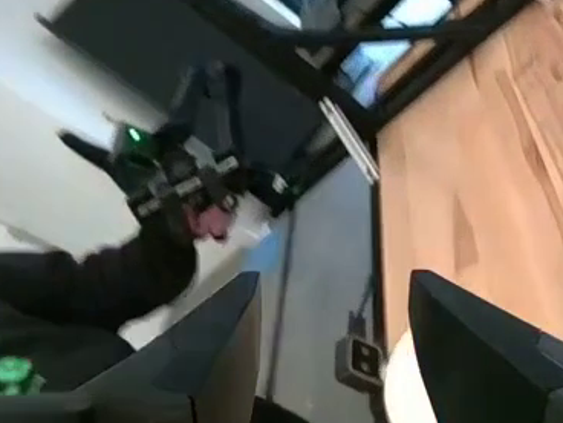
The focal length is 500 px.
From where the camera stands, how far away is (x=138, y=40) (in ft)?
10.64

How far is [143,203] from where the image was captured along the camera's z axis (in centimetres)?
81.8

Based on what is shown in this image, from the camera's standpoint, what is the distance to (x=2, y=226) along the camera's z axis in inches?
131.54

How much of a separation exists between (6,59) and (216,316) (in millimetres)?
3396

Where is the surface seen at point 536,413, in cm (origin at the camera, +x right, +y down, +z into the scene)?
(3.2, 2.5, 6.0)

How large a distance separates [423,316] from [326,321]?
2087 mm

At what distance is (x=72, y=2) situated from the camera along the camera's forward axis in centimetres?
315.5

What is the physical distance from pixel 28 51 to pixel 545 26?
3146 millimetres

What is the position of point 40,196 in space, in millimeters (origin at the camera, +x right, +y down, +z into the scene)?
(-1545, -94, 3200)

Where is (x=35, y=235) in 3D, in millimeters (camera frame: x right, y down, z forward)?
(-1653, 159, 3362)

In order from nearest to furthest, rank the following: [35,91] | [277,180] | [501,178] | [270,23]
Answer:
[501,178]
[270,23]
[277,180]
[35,91]

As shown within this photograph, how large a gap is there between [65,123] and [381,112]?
2.61 metres

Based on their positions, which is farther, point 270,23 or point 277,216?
point 277,216

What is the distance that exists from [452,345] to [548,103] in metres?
0.55

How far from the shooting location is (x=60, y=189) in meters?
3.17

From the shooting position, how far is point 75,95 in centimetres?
309.7

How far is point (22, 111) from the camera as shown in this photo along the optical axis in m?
2.90

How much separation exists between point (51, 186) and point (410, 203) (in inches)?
117.56

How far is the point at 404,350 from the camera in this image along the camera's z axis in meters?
0.36

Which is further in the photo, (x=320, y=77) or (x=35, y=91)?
(x=35, y=91)

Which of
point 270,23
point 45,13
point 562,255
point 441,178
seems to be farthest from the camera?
point 45,13

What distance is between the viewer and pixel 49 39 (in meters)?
3.15

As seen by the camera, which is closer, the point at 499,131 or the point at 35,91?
the point at 499,131
